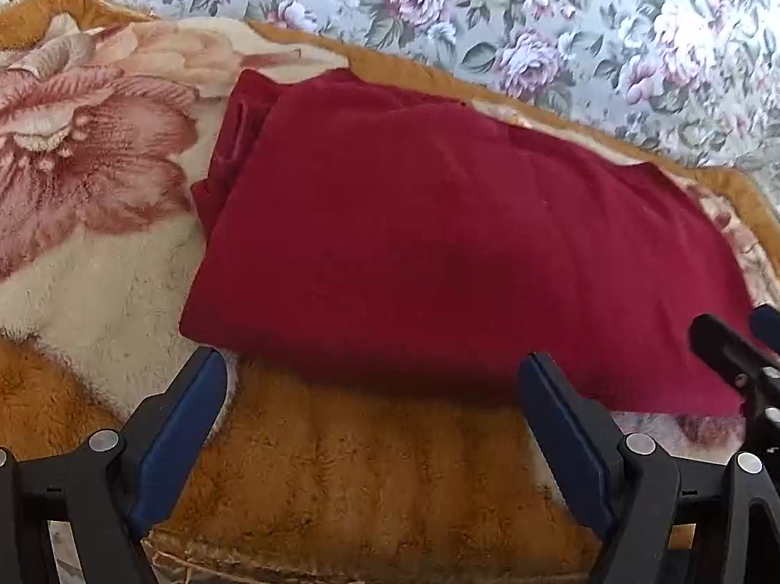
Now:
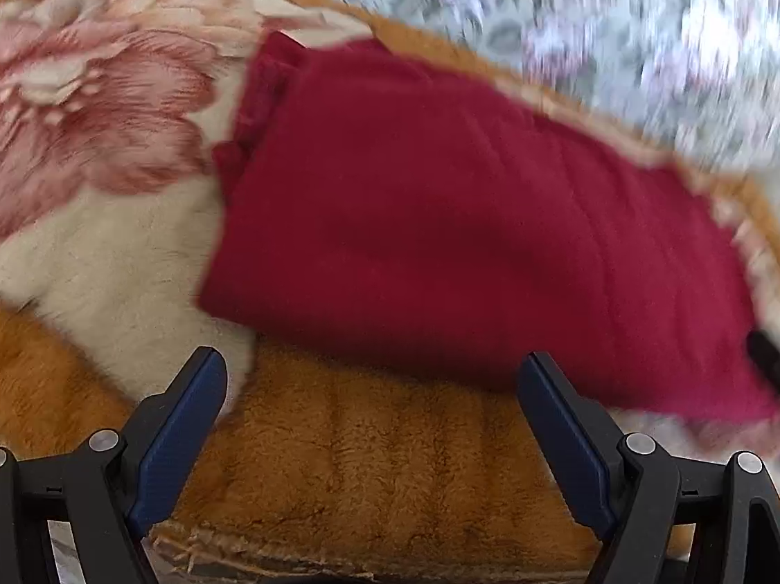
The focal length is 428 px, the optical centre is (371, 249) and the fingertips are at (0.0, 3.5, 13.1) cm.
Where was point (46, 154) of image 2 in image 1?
[41, 198]
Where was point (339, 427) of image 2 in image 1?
[322, 442]
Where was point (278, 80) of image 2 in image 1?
[254, 118]
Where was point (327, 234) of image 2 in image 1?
[301, 259]
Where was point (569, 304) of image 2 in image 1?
[544, 311]
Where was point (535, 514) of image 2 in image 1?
[523, 519]
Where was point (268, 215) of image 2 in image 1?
[245, 245]
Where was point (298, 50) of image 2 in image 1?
[272, 87]
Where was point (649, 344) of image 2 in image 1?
[632, 347]
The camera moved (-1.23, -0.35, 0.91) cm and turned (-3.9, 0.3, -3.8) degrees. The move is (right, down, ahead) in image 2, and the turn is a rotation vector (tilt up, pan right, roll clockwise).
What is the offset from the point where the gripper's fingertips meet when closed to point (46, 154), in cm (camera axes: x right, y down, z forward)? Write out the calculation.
Same point in image 1: (41, 198)
Lens distortion: too large to triangulate
Depth ≈ 16.6 cm
Right of the camera ≈ -16.4 cm
Down from the camera ≈ -4.8 cm
Offset = (right, down, depth) - fingertips = (-16.4, -4.8, 16.6) - (0.0, 3.5, 13.1) = (-16.4, -8.3, 3.5) cm
Would the fingertips close on that exact spot? no
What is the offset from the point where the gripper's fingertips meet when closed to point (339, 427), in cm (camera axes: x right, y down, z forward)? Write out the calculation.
Same point in image 1: (322, 442)
Lens distortion: too large to triangulate
Depth ≈ 14.5 cm
Right of the camera ≈ -1.2 cm
Down from the camera ≈ 6.5 cm
Offset = (right, down, depth) - fingertips = (-1.2, 6.5, 14.5) - (0.0, 3.5, 13.1) = (-1.2, 3.0, 1.4) cm
Would the fingertips close on that exact spot? no
